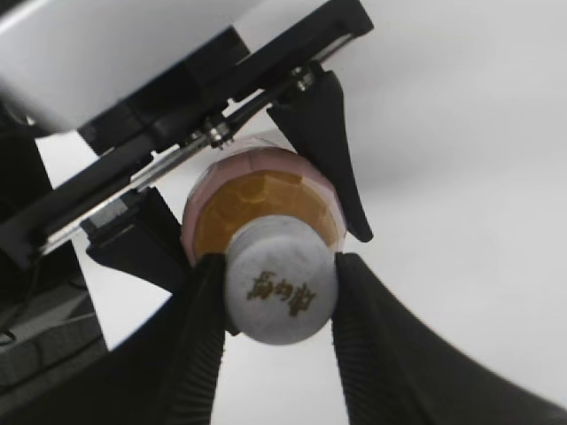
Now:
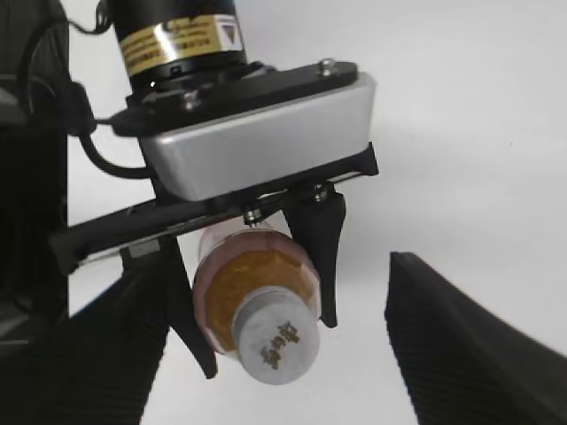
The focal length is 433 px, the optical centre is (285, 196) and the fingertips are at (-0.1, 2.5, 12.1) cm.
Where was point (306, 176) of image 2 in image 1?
[275, 62]
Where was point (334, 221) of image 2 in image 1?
[331, 109]
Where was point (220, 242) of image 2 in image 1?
[201, 179]
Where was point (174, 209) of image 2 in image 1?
[121, 153]
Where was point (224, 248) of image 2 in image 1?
[204, 185]
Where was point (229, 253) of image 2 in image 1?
[210, 189]
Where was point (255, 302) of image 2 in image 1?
[242, 239]
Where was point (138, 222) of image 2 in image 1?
[86, 183]
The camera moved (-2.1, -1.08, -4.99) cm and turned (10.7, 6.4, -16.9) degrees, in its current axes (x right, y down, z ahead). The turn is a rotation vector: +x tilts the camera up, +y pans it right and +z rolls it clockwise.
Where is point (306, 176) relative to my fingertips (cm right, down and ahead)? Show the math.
Same point in image 1: (275, 62)
Lens distortion: small
Corrected for the turn = (275, 62) rotated by (-10.7, -6.4, 16.9) degrees = (255, 141)
Shift in x = 255 - 306 = -51 px
Pixels from centre = 255 - 285 = -30 px
Depth = (focal length * move right - pixels from centre * move ahead) / shift = (433 * (-2.1) - (-30) * (-4.99)) / (-51) = (-909.3 - 149.7) / (-51) = -1059 / (-51) = 20.8 cm
Right of the camera = (x - centre x) * depth / focal length = (306 - 285) * 20.8 / 433 = 1.0 cm
Down from the camera = (y - centre y) * depth / focal length = (176 - 196) * 20.8 / 433 = -1.0 cm
From the fingertips = (right, down, depth) - fingertips = (1.0, -1.0, 20.8) - (-0.1, 2.5, 12.1) = (1.1, -3.5, 8.7) cm
Would closing now pinch that exact spot? no
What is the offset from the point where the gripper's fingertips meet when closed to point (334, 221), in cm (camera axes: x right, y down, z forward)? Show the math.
Same point in image 1: (331, 109)
Lens distortion: small
Corrected for the turn = (331, 109) rotated by (-10.7, -6.4, 16.9) degrees = (294, 200)
Shift in x = 294 - 334 = -40 px
Pixels from centre = 294 - 285 = 9 px
Depth = (focal length * move right - pixels from centre * move ahead) / shift = (433 * (-2.1) - 9 * (-4.99)) / (-40) = (-909.3 - (-44.91)) / (-40) = -864.39 / (-40) = 21.6 cm
Right of the camera = (x - centre x) * depth / focal length = (334 - 285) * 21.6 / 433 = 2.4 cm
Down from the camera = (y - centre y) * depth / focal length = (221 - 196) * 21.6 / 433 = 1.2 cm
From the fingertips = (right, down, depth) - fingertips = (2.4, 1.2, 21.6) - (-0.1, 2.5, 12.1) = (2.5, -1.3, 9.5) cm
Would closing now pinch that exact spot? no
